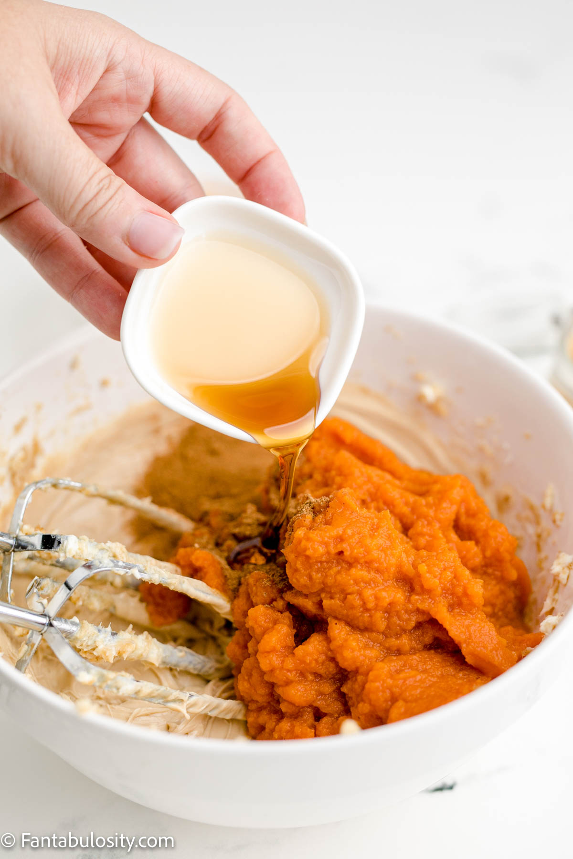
distance between the small white pinch bowl at pixel (288, 249) and the pumpkin puree at pixel (364, 593)	11 cm
the small white pinch bowl at pixel (288, 249) camera range	30 cm
depth at the pumpkin puree at pixel (364, 593)	28 cm
larger camera distance the point at (311, 622) or the point at (245, 168)	the point at (245, 168)
the point at (112, 89) camera distance	31 cm
estimated depth of the point at (124, 68)	31 cm
line length the point at (124, 68) to the point at (311, 622)	18 cm
line length the point at (245, 168) to the point at (112, 89)	6 cm
